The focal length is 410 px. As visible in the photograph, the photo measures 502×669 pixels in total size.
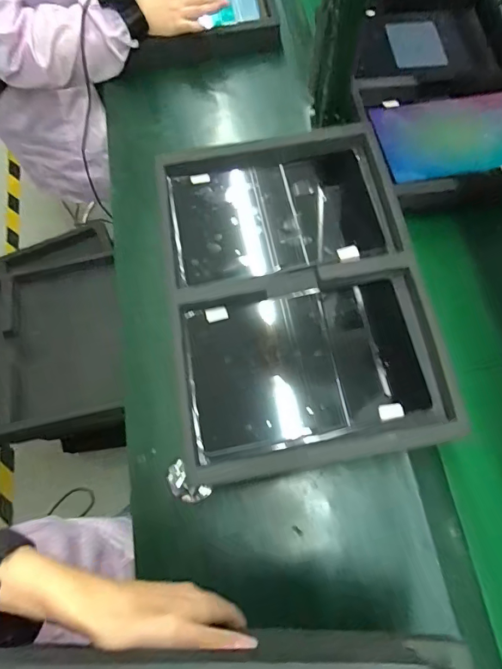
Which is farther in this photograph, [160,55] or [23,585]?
[160,55]

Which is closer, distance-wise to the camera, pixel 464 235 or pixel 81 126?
pixel 464 235

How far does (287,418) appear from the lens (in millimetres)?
440

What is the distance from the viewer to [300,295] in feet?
1.622

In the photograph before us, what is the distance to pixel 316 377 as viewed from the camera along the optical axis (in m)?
0.460

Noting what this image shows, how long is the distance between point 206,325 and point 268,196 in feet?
0.654

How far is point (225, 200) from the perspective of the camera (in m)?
0.556

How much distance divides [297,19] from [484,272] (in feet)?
3.103

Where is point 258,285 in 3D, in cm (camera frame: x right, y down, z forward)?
(1.0, -5.8, 50.1)

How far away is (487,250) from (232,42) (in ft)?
1.932

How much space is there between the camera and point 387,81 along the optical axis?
66.5cm

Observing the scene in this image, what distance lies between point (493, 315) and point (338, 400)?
0.403 m

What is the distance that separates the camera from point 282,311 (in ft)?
1.607

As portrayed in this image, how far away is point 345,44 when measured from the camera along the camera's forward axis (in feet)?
1.907

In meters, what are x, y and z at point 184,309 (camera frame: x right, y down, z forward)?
(-0.078, -0.028, 0.496)

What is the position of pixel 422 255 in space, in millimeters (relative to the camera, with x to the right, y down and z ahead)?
(279, -126, 656)

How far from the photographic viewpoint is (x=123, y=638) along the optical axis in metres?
0.253

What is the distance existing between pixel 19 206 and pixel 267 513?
1621 millimetres

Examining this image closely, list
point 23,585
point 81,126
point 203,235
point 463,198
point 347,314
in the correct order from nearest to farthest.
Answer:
point 23,585, point 347,314, point 203,235, point 463,198, point 81,126

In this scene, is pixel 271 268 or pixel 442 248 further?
pixel 442 248

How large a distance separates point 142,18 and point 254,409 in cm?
71.0

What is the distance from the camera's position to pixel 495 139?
64.4cm

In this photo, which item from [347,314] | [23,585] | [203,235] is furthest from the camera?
[203,235]
